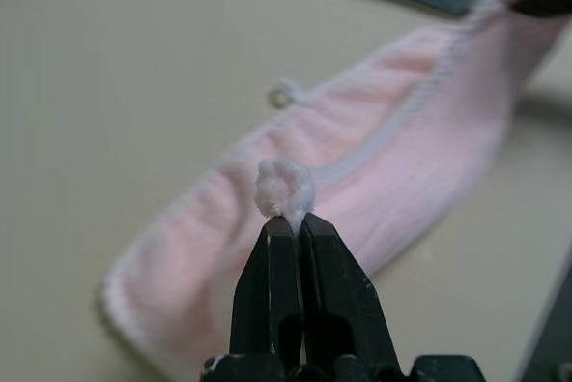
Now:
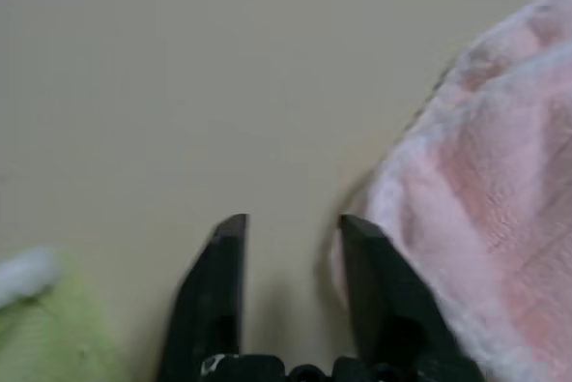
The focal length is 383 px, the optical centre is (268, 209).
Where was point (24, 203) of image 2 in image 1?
out of view
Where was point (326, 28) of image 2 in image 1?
[131, 148]
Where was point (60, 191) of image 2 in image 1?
out of view
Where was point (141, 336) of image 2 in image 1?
out of view
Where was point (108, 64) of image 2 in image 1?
out of view
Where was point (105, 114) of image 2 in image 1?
out of view
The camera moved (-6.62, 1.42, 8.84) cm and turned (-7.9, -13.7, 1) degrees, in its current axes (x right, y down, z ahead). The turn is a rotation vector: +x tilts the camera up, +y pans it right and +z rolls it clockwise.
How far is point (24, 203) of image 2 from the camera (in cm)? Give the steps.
Same point in image 1: out of view, so can't triangulate
Depth by eye ≈ 18.9 cm
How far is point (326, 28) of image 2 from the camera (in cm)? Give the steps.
Same point in image 1: (131, 148)
Lens distortion: small
Without the rotation = (131, 148) rotated by (7.9, 13.7, -1) degrees = (224, 99)
Shift in x = 224 - 326 = -102 px
Pixels from centre = 224 - 268 = -44 px
Depth = (focal length · move right - pixels from centre · move ahead) / shift = (383 · (-6.62) - (-44) · 8.84) / (-102) = (-2535.46 - (-388.96)) / (-102) = -2146.5 / (-102) = 21.0 cm
